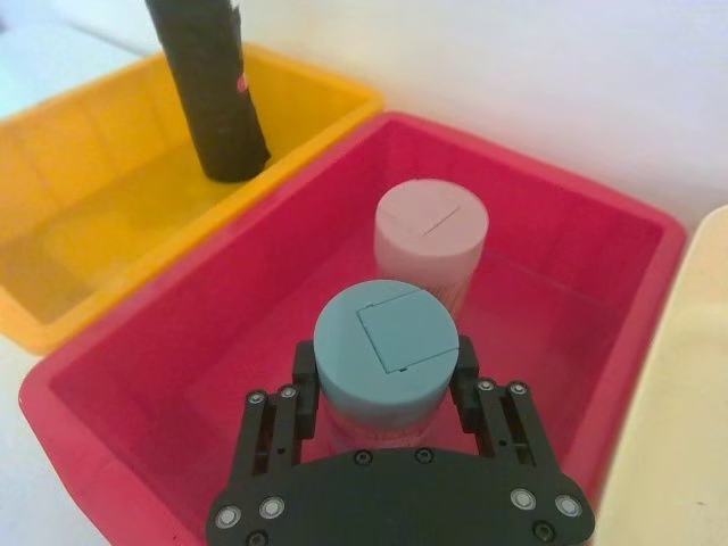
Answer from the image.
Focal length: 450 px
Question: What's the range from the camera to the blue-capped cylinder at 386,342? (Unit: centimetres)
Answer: 15.3

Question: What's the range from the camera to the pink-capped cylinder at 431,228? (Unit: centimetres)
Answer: 19.0

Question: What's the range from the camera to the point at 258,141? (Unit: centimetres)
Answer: 32.2

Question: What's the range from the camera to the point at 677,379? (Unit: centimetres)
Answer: 23.6

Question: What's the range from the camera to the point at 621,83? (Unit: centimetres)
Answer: 24.5

